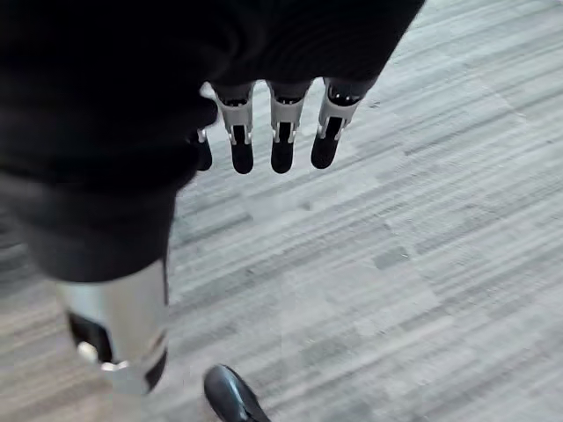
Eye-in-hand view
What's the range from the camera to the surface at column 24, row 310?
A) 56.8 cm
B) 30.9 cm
A
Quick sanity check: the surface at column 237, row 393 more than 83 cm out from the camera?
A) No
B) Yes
A
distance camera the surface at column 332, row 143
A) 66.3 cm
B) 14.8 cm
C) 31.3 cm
B
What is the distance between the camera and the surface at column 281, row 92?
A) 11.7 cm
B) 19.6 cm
A
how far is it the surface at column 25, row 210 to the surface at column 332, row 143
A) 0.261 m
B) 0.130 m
B
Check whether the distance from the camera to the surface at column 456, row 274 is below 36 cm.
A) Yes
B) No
B
